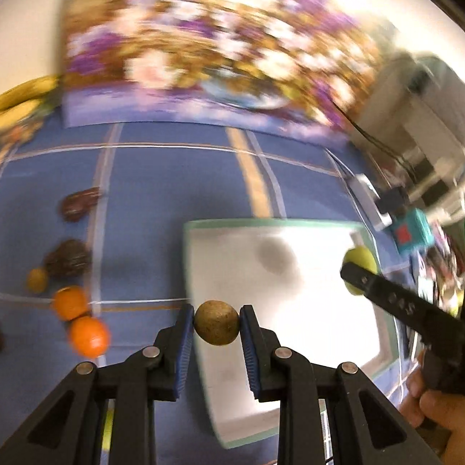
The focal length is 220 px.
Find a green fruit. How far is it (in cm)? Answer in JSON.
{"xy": [215, 317], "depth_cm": 11.0}
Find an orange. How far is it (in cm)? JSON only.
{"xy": [89, 335], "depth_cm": 15.8}
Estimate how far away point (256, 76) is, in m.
0.282
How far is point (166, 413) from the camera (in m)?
0.169
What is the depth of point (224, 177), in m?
0.297
